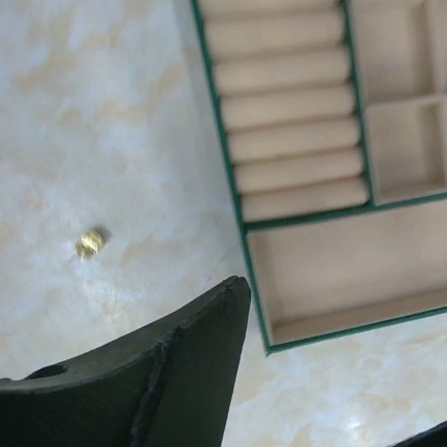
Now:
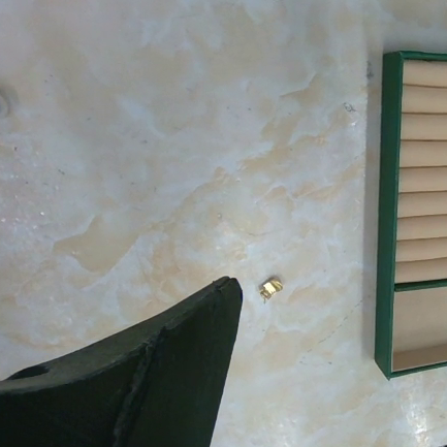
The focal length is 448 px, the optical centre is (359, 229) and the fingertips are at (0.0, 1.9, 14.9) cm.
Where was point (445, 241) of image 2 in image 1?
[312, 158]
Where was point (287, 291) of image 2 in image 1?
[117, 248]
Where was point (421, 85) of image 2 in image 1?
out of view
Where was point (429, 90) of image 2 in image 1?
out of view
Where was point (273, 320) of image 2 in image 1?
[107, 287]
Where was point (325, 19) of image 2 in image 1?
out of view
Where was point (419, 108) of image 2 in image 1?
out of view
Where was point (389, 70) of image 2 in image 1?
out of view
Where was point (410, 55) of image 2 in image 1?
out of view
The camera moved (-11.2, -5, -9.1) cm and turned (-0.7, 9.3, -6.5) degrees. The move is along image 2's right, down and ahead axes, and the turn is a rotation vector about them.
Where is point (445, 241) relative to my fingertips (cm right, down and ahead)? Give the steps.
Same point in image 1: (312, 158)
Lens distortion: small
Corrected for the turn = (312, 158) rotated by (0.7, -9.3, 6.5) degrees = (246, 141)
Parallax in x = 246 - 445 = -199 px
Pixels from centre = 246 - 359 = -113 px
Depth = (focal length * move right - pixels from centre * move ahead) / parallax = (448 * (-11.2) - (-113) * (-9.1)) / (-199) = (-5017.6 - 1028.3) / (-199) = -6045.9 / (-199) = 30.4 cm
Right of the camera = (x - centre x) * depth / focal length = (445 - 359) * 30.4 / 448 = 5.8 cm
Down from the camera = (y - centre y) * depth / focal length = (241 - 229) * 30.4 / 448 = 0.8 cm
From the fingertips = (right, down, depth) - fingertips = (5.8, 0.8, 30.4) - (0.0, 1.9, 14.9) = (5.8, -1.1, 15.5) cm
Between the fingers? no
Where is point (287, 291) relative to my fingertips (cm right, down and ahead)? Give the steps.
Same point in image 1: (117, 248)
Lens distortion: small
Corrected for the turn = (117, 248) rotated by (0.7, -9.3, 6.5) degrees = (13, 209)
Parallax in x = 13 - 287 = -274 px
Pixels from centre = 13 - 359 = -346 px
Depth = (focal length * move right - pixels from centre * move ahead) / parallax = (448 * (-11.2) - (-346) * (-9.1)) / (-274) = (-5017.6 - 3148.6) / (-274) = -8166.2 / (-274) = 29.8 cm
Right of the camera = (x - centre x) * depth / focal length = (287 - 359) * 29.8 / 448 = -4.8 cm
Down from the camera = (y - centre y) * depth / focal length = (291 - 229) * 29.8 / 448 = 4.1 cm
From the fingertips = (right, down, depth) - fingertips = (-4.8, 4.1, 29.8) - (0.0, 1.9, 14.9) = (-4.8, 2.2, 14.9) cm
Between the fingers? no
